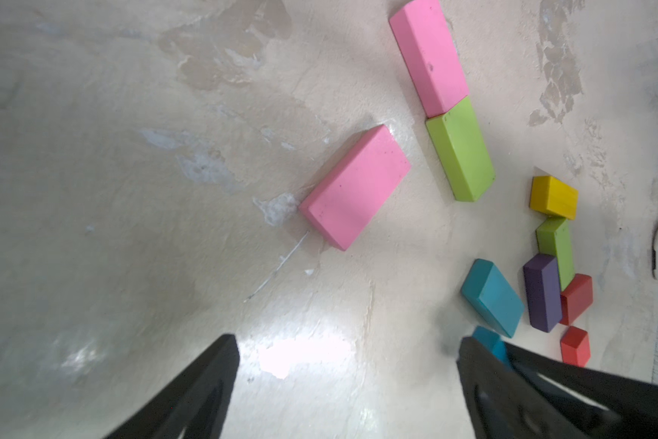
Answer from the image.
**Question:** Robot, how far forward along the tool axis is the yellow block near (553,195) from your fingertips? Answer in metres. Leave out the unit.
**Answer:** 0.139

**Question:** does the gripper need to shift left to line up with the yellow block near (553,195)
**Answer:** No

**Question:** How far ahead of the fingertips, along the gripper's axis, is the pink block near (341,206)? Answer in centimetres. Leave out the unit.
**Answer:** 4.4

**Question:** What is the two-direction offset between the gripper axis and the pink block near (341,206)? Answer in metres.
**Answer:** left 0.005, up 0.034

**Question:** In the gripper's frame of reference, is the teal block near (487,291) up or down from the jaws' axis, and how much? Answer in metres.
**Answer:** down 0.044

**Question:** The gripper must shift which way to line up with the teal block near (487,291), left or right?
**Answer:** right

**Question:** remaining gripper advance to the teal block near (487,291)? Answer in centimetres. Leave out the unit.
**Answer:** 7.2

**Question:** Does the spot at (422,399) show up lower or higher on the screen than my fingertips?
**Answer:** Lower

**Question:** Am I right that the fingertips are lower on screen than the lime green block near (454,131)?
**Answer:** Yes

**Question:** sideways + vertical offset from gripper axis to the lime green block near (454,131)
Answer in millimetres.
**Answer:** right 63, up 56

